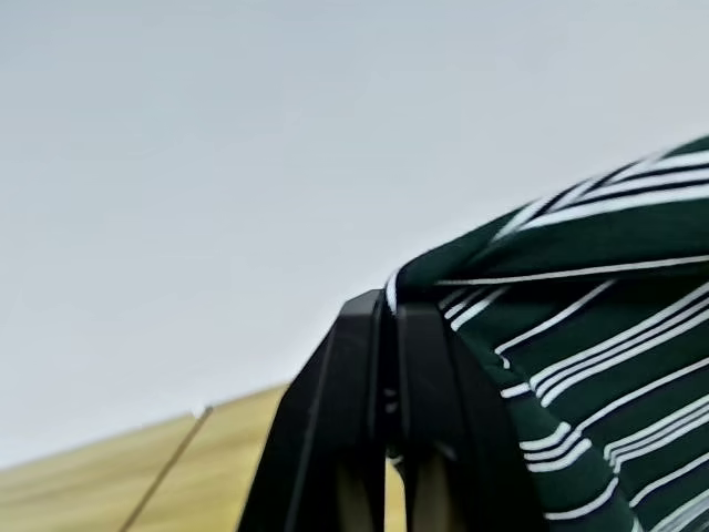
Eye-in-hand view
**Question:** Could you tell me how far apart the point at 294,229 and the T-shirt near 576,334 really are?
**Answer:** Approximately 18.1 in.

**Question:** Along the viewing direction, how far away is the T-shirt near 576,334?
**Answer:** About 3.8 in from the camera.

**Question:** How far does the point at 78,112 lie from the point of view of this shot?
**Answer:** The camera is 18.0 in from the point at 78,112.

